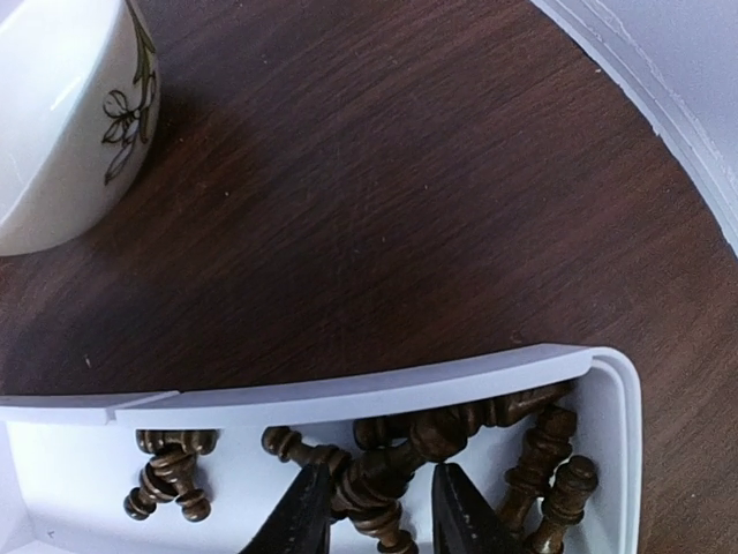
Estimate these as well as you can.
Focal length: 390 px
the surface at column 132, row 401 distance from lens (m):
0.106
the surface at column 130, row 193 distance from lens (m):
0.141
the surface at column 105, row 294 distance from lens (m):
0.136
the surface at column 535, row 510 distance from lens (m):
0.098
